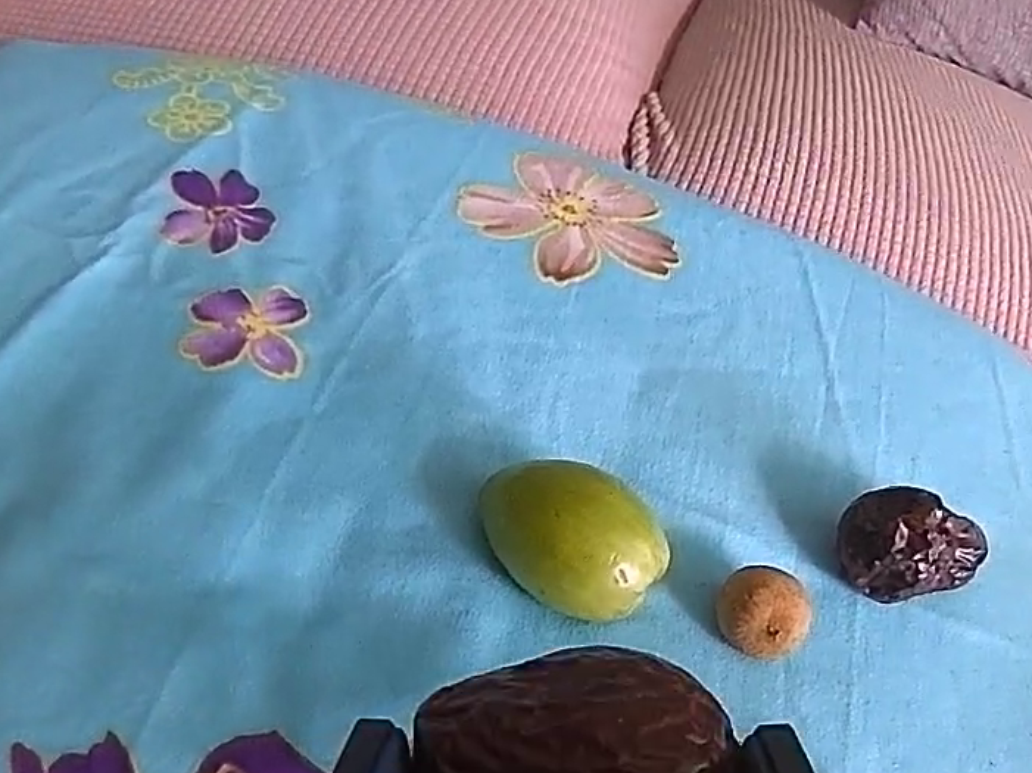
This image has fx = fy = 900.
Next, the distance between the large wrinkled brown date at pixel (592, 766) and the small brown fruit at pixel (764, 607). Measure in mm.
136 mm
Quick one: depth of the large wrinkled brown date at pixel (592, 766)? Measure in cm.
11.2 cm
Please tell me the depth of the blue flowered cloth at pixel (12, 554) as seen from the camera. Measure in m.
0.197 m
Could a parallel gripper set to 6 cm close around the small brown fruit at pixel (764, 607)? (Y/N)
Y
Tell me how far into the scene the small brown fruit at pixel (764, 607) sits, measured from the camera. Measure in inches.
9.4 in
